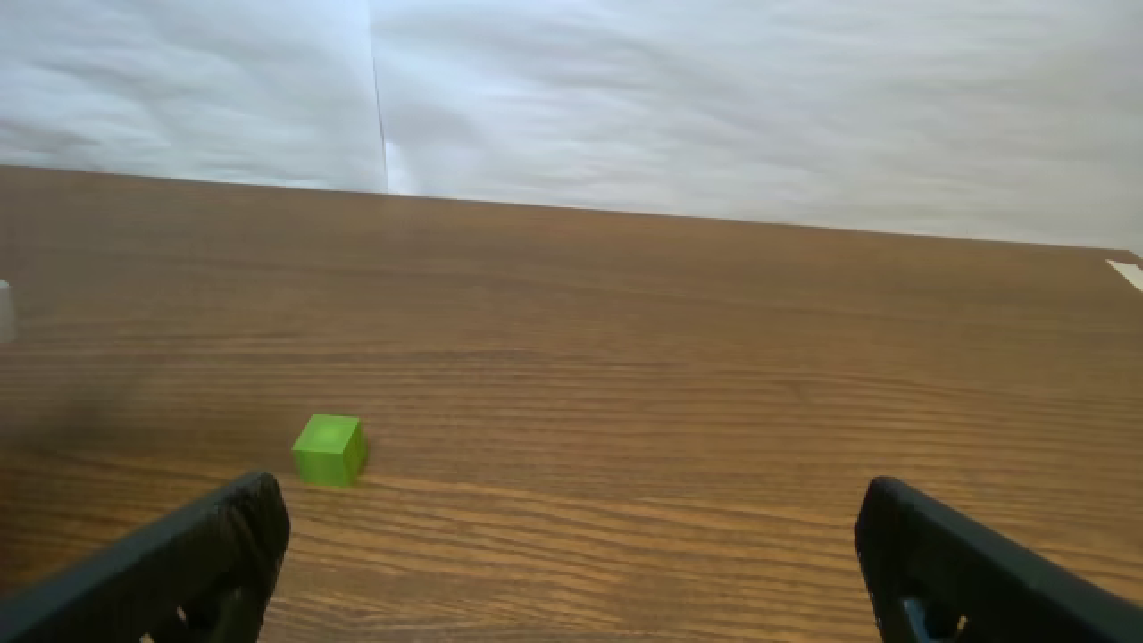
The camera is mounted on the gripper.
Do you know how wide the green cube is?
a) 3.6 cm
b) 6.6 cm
a)
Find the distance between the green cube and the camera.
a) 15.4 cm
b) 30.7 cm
b)
